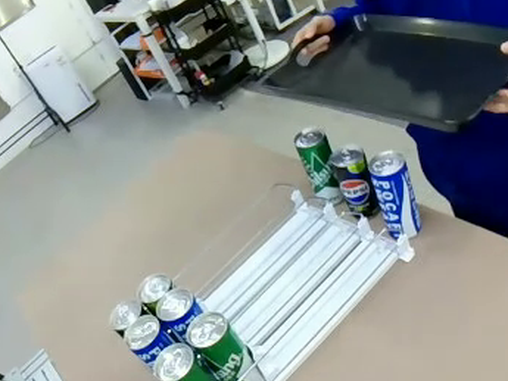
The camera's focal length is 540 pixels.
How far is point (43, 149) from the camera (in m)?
3.965
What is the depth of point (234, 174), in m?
1.058
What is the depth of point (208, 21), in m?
3.092
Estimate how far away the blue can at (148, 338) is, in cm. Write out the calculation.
Actual size ~ 4.6 cm
Edge pixels: (135, 352), (161, 326)
Apparent size = sqrt((161 - 135)**2 + (352 - 326)**2) = 37 px
Distance = focal length * actual size / apparent size = 540 * 4.6 / 37 = 67.1 cm
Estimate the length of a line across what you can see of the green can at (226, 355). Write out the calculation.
Actual size ~ 5.2 cm
Edge pixels: (210, 367), (244, 343)
Apparent size = sqrt((244 - 210)**2 + (367 - 343)**2) = 42 px
